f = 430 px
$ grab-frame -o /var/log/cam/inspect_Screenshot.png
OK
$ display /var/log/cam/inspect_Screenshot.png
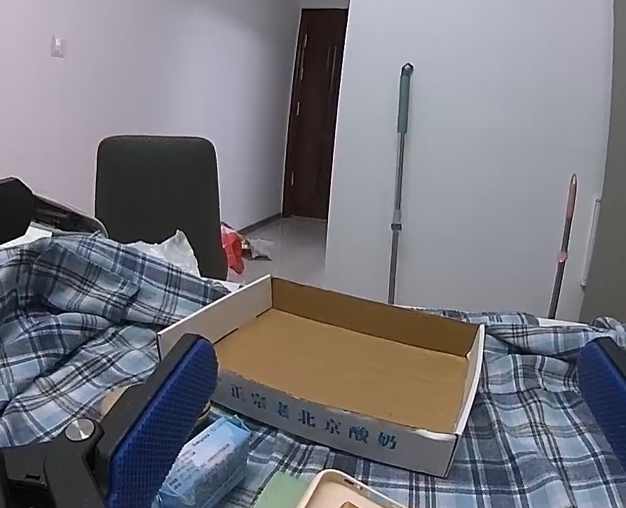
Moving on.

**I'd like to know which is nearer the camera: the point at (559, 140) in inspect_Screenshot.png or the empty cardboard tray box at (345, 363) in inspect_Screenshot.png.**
The empty cardboard tray box at (345, 363) in inspect_Screenshot.png.

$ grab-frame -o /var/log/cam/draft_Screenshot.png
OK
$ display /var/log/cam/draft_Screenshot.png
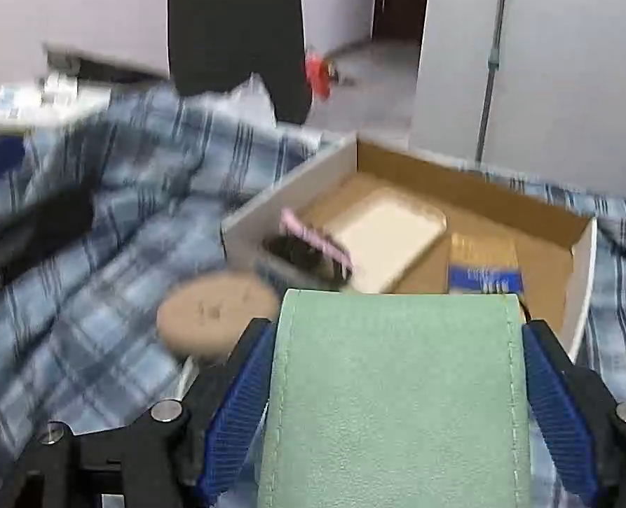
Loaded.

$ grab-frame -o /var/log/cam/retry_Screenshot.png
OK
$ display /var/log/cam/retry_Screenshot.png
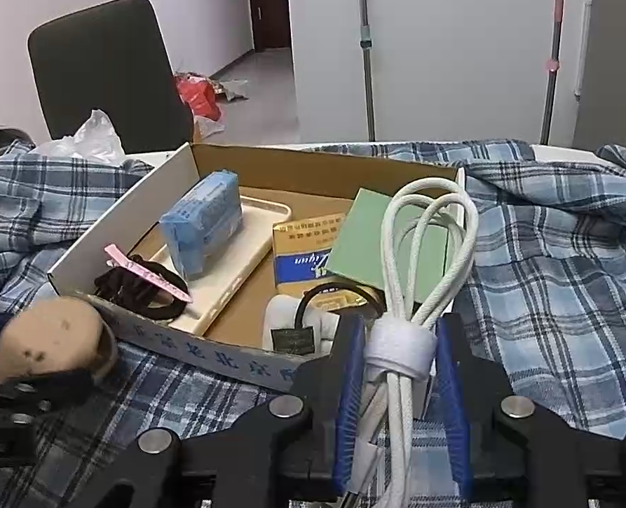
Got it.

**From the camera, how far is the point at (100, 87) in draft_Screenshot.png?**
20.0 in.

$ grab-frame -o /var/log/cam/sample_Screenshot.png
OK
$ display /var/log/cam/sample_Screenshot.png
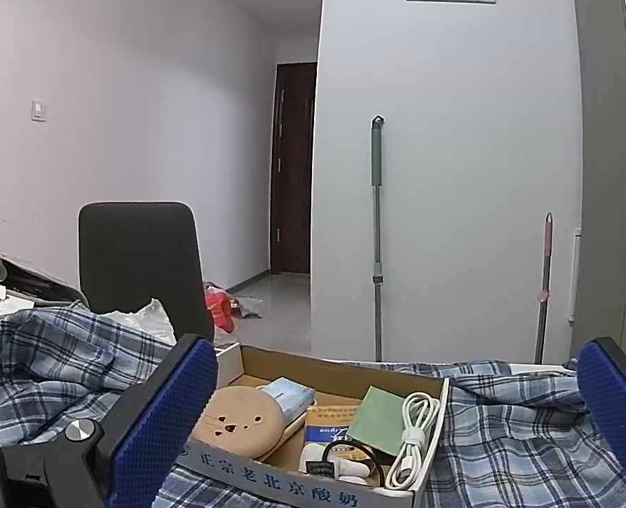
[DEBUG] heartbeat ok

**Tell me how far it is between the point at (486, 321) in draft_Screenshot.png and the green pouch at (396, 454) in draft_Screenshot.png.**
1.7 in.

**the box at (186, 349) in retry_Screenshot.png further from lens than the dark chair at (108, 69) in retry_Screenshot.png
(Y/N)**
N.

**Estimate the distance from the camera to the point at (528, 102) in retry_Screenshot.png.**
46.3 in.

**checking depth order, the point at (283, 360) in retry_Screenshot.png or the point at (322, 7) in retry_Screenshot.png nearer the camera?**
The point at (283, 360) in retry_Screenshot.png.

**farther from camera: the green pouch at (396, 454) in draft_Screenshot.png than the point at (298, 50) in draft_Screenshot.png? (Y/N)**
N.

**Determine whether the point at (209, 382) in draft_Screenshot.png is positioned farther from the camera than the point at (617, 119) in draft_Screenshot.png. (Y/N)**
N.

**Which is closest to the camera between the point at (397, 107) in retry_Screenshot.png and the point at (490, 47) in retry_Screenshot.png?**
The point at (490, 47) in retry_Screenshot.png.

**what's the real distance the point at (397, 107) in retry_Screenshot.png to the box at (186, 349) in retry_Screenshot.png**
49.3 in.

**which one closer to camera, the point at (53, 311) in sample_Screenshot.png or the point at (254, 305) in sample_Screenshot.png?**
The point at (53, 311) in sample_Screenshot.png.

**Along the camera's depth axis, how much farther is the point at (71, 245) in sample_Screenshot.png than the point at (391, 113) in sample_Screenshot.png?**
20.3 in.

